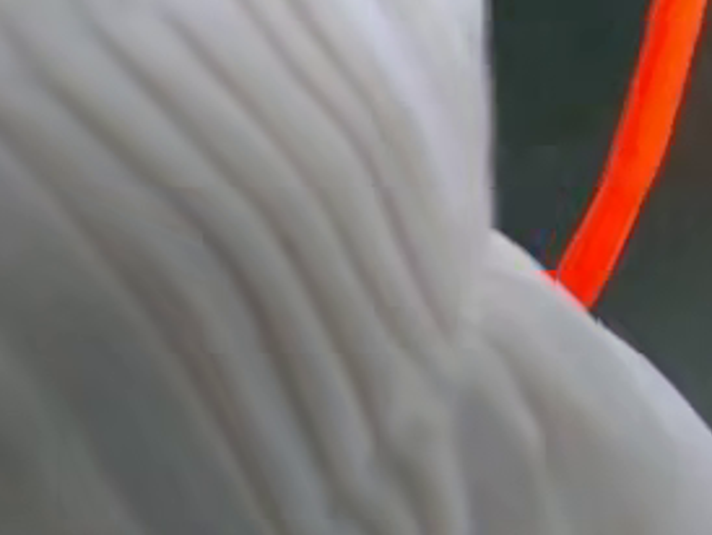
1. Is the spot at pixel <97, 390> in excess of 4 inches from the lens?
No
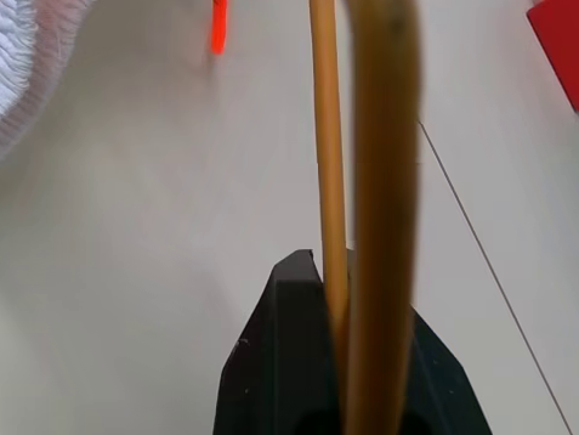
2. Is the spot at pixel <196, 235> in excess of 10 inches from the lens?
No
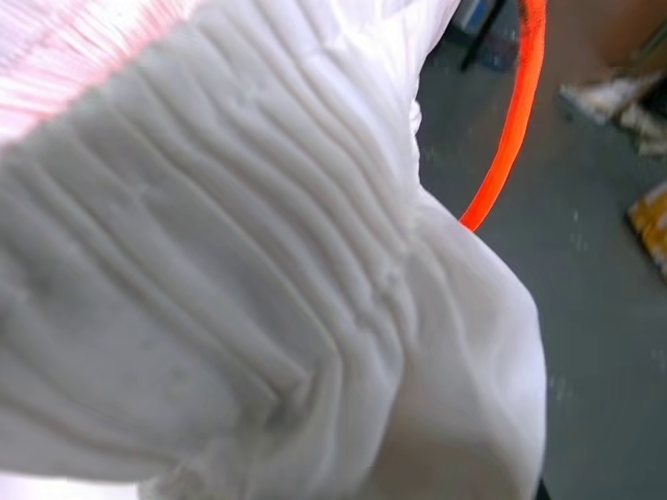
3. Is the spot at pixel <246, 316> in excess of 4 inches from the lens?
No
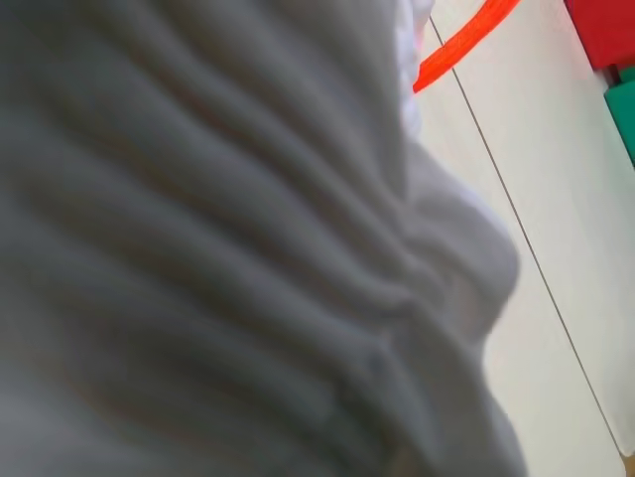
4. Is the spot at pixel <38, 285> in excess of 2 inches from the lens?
Yes
